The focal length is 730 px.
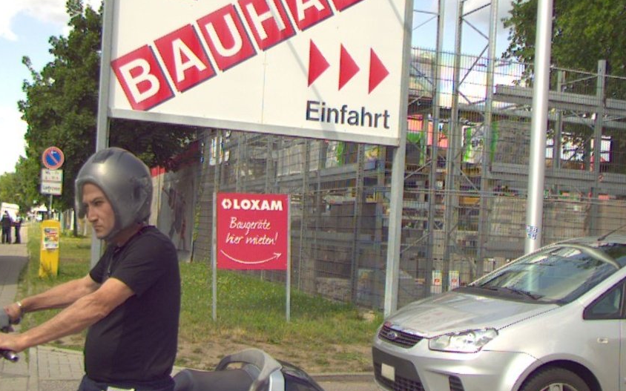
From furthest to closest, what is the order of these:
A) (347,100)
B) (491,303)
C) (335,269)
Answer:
(335,269) > (347,100) > (491,303)

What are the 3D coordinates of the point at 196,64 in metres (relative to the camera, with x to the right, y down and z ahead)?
(-1.50, -1.60, 9.32)

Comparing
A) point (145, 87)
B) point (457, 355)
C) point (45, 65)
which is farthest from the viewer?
point (45, 65)

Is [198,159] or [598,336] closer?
[598,336]

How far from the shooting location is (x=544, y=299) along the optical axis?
5397 mm

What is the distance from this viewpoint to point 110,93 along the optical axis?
8.89m

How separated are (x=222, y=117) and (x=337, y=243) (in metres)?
4.31

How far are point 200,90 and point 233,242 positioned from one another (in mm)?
1987

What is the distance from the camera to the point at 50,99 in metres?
21.6

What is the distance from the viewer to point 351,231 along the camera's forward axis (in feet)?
41.0

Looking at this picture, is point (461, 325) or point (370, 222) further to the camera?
point (370, 222)

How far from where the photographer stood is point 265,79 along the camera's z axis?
964 centimetres

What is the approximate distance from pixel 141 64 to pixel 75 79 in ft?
45.9

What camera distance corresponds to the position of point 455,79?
11795 millimetres

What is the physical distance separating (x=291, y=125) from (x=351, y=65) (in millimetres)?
1203

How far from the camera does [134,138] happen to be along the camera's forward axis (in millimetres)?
23400

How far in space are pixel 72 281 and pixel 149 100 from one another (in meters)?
6.60

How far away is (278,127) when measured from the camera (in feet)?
31.8

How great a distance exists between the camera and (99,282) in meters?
2.34

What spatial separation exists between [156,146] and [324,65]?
1443 centimetres

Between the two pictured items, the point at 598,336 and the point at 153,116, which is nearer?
the point at 598,336

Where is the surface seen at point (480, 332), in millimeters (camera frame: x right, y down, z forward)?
(1212, 965, 5437)

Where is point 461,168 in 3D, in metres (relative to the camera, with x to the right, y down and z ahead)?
(2.68, -0.46, 13.71)
